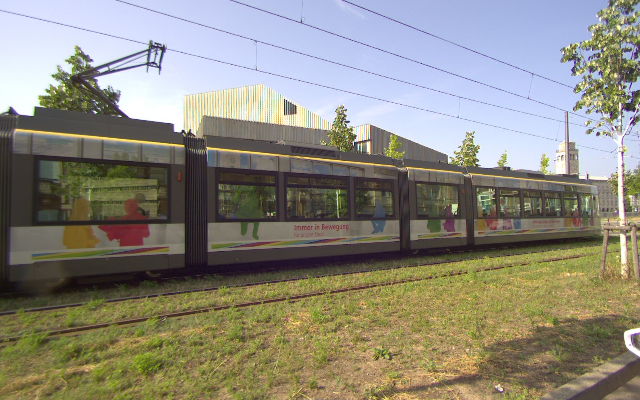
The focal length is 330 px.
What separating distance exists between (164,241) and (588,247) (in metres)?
15.0

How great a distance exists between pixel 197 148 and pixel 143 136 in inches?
44.7

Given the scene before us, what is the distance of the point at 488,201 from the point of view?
528 inches

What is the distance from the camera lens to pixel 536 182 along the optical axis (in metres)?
15.5

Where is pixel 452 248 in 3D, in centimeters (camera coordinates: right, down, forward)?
(513, 175, 1292)

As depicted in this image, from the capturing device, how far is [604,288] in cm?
599

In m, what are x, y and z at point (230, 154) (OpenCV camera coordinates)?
(-2.26, -1.13, 8.03)

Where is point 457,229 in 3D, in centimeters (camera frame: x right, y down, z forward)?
(508, 96, 1232)

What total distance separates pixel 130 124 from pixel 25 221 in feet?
8.65

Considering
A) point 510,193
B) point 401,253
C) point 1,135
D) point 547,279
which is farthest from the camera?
point 510,193

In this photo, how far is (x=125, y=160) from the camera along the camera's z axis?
6.87 m

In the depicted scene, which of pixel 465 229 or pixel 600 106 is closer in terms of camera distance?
pixel 600 106

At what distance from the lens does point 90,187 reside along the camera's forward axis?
21.6 feet

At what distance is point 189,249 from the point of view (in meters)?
7.46

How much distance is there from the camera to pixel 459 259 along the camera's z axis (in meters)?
10.2

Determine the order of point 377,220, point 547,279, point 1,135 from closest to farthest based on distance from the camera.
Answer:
point 1,135 → point 547,279 → point 377,220

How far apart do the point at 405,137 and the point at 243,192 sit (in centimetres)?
7017

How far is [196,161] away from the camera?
25.1 ft

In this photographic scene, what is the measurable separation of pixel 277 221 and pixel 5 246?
525 centimetres

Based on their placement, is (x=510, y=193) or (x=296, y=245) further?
(x=510, y=193)

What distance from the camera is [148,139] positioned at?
7204mm

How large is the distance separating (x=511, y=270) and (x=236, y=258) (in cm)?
672

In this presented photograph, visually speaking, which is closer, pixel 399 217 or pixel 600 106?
pixel 600 106
